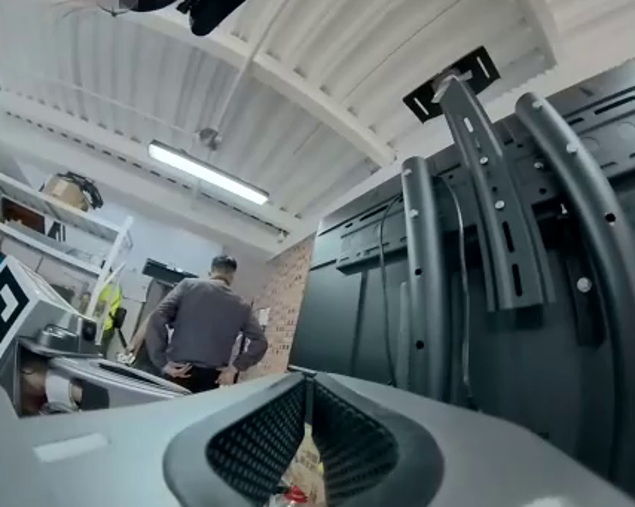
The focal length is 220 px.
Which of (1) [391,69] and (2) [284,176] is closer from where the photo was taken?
(1) [391,69]

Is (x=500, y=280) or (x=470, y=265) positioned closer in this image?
(x=500, y=280)

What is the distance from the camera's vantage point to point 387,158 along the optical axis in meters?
1.702

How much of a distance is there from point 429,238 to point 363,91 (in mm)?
1634

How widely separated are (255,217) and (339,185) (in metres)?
1.300

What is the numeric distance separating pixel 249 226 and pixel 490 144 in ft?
9.471

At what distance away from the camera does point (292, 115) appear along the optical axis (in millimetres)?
1663

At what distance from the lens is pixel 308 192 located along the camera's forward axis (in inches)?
97.12

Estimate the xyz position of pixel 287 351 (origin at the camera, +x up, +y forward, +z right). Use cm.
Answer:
(-88.4, 190.5, -26.8)

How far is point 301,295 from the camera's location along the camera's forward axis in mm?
2087

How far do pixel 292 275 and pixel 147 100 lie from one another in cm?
221.2

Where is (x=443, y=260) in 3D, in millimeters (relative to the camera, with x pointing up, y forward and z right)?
(-8, 263, 160)

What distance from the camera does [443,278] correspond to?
0.250 meters

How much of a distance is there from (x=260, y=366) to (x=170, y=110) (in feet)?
8.708

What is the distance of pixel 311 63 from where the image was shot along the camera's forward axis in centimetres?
128.4

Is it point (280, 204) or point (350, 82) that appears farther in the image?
point (280, 204)

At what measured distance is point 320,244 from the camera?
76.8cm

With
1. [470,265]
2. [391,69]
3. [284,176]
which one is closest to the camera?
[470,265]

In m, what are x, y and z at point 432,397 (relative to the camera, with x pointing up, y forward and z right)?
(-0.142, 0.185, 0.115)

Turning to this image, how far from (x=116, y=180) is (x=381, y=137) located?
286.7 cm

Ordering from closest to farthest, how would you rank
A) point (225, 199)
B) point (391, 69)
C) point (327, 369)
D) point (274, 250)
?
point (327, 369)
point (391, 69)
point (225, 199)
point (274, 250)

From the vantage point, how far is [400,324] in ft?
1.220

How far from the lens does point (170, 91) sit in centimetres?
145.7
